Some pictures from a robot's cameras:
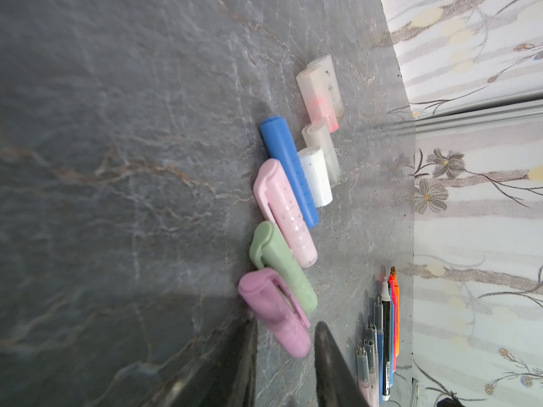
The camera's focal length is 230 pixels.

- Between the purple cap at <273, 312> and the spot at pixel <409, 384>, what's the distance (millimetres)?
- Approximately 669 millimetres.
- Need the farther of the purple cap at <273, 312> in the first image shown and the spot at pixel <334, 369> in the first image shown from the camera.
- The purple cap at <273, 312> in the first image shown.
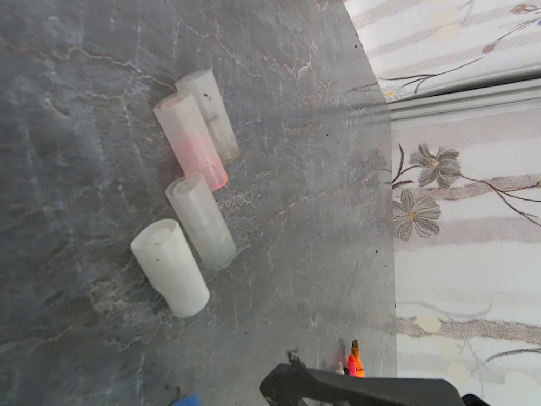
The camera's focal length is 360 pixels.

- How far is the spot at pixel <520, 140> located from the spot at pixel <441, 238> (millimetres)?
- Approximately 220 millimetres.
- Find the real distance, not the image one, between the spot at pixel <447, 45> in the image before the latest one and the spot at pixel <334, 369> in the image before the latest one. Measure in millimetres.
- Approximately 568 millimetres.
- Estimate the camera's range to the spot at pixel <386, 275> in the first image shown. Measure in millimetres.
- Approximately 318 millimetres.
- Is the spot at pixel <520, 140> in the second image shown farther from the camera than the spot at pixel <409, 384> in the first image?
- Yep.
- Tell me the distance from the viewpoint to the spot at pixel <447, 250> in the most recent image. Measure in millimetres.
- Approximately 732 millimetres.
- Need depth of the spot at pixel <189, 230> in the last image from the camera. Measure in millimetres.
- Approximately 135 millimetres.
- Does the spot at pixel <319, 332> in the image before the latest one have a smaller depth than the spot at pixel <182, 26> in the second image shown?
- Yep.
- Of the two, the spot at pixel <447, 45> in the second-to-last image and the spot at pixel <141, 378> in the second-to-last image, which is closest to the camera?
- The spot at pixel <141, 378> in the second-to-last image.
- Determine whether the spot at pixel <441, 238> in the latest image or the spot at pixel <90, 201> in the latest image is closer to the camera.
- The spot at pixel <90, 201> in the latest image.
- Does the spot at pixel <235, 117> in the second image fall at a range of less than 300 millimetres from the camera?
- Yep.
